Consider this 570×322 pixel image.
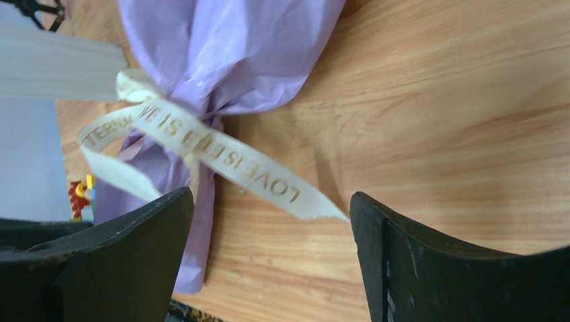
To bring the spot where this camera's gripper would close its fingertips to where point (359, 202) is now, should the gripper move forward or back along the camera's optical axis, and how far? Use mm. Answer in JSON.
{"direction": "back", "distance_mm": 22}

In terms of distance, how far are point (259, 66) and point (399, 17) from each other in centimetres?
8.5

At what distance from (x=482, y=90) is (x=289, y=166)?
0.435 ft

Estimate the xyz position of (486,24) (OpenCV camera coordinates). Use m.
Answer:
(0.099, -0.066, 0.138)

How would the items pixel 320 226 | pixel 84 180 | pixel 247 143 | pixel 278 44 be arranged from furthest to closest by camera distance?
pixel 84 180, pixel 247 143, pixel 320 226, pixel 278 44

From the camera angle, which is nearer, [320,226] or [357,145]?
[357,145]

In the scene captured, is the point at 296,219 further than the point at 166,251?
Yes

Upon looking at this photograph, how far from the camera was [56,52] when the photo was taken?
337mm

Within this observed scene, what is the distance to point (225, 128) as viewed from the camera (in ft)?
0.89

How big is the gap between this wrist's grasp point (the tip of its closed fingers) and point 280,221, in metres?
0.10

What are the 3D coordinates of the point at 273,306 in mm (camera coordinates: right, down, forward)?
(-8, 131, 254)

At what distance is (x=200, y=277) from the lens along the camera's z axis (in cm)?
29.7

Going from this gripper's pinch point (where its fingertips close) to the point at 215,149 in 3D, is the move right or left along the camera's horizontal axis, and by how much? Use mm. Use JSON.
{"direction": "left", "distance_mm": 38}

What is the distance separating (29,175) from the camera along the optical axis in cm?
66.8

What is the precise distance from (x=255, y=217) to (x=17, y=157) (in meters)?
0.71

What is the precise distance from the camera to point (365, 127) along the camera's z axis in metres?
0.18

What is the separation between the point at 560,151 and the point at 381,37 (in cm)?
10.4

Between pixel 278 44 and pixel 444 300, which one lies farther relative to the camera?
pixel 278 44

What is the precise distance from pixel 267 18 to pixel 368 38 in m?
0.07

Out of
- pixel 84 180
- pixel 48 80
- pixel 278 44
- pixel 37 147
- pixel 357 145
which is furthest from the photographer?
pixel 37 147

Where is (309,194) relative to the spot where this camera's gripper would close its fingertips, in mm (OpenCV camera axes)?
(24, 5, 44)

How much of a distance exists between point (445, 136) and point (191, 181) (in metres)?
0.17

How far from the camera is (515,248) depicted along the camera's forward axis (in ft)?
0.46

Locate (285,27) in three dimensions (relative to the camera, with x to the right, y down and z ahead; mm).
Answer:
(2, -68, 147)

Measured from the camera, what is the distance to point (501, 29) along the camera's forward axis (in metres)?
0.14

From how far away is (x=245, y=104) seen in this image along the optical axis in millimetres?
198

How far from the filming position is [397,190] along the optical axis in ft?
0.57
